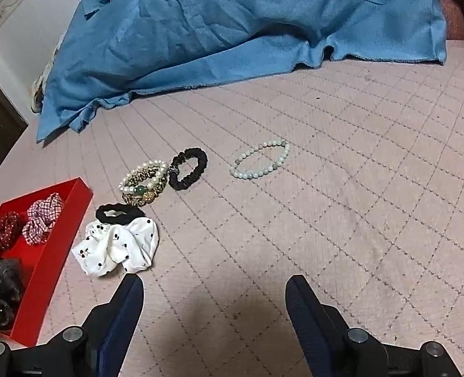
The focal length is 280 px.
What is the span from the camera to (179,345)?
18.6cm

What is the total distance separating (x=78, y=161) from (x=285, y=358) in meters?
0.467

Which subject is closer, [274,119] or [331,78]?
[274,119]

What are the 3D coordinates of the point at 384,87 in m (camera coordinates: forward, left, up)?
(0.324, -0.211, 0.141)

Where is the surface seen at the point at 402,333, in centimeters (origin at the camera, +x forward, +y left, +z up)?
(14.1, -11.5, -9.3)

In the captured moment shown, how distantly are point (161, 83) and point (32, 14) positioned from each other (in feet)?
2.708

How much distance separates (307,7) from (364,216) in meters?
0.383

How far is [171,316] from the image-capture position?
207 millimetres

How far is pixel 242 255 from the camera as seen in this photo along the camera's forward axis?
0.753 feet

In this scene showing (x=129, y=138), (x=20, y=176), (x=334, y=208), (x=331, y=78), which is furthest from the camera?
(x=20, y=176)

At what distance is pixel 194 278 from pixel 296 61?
382 millimetres

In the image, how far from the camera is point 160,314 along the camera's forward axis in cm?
21.1

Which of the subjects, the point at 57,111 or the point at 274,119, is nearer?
the point at 274,119

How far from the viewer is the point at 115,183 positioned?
36.4 cm

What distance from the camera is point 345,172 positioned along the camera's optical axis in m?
0.253

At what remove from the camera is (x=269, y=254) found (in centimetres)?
22.3

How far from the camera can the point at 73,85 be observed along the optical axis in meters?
0.585

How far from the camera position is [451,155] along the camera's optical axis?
0.218 metres

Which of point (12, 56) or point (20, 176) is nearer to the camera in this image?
point (20, 176)

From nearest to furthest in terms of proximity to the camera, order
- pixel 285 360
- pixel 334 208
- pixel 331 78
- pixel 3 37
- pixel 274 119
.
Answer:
1. pixel 285 360
2. pixel 334 208
3. pixel 274 119
4. pixel 331 78
5. pixel 3 37

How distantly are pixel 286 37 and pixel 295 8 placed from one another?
65 millimetres

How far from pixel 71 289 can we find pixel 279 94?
371mm

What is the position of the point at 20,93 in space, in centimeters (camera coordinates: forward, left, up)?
(102.1, 101.8, 48.8)
